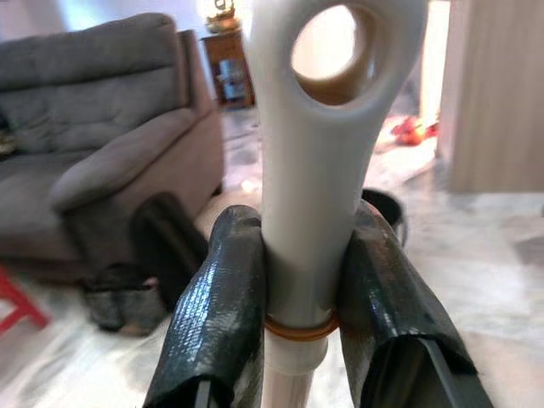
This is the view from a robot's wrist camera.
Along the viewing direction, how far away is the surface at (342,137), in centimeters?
6.2 centimeters
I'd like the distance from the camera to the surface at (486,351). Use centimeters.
91.0 centimeters
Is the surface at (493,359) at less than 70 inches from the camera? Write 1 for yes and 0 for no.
1
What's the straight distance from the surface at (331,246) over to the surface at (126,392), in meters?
1.120 meters
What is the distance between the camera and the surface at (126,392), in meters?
0.967 meters
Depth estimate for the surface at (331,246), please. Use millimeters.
74 millimeters
